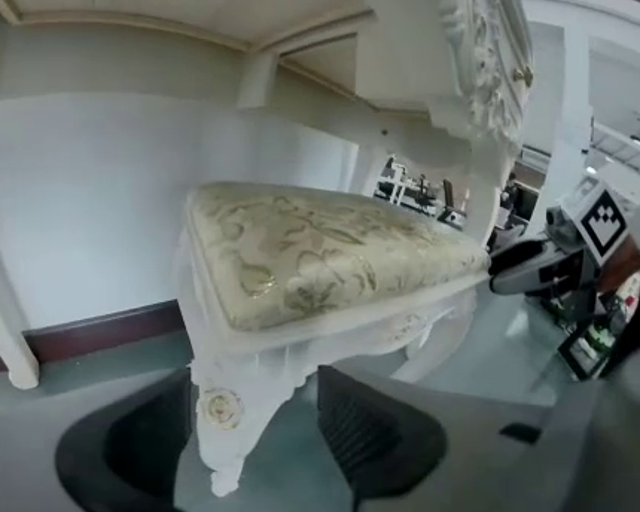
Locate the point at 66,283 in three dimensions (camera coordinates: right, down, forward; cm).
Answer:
(-48.3, 5.3, 25.8)

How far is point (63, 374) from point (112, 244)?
1.114ft

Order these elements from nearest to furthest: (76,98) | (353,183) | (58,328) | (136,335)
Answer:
(76,98)
(58,328)
(136,335)
(353,183)

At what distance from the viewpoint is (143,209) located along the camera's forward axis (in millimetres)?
335

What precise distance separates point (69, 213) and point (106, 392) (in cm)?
41.5

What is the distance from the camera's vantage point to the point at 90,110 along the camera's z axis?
7.57 inches

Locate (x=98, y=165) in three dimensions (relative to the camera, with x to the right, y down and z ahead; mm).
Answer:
(-351, -158, 241)

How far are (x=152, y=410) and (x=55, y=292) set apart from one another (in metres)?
0.496

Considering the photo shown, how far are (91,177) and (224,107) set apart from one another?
0.280 m

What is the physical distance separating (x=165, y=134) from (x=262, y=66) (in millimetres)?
205

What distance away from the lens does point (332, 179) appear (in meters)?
0.703

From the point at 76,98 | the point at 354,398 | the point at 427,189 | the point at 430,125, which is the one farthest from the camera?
the point at 427,189

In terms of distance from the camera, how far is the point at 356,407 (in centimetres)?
6.9

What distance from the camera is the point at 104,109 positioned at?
0.688 feet

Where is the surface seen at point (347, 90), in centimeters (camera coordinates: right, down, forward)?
(7.1, -33.3, 40.9)

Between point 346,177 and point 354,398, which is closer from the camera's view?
point 354,398

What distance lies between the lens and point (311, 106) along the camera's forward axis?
42.6 centimetres

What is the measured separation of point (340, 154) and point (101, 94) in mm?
618

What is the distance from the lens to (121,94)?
218 millimetres

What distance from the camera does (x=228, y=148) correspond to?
1.356 ft

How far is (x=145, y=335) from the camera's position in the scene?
43.3 centimetres

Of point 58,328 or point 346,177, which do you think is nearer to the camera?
point 58,328

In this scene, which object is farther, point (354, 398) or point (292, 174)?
point (292, 174)
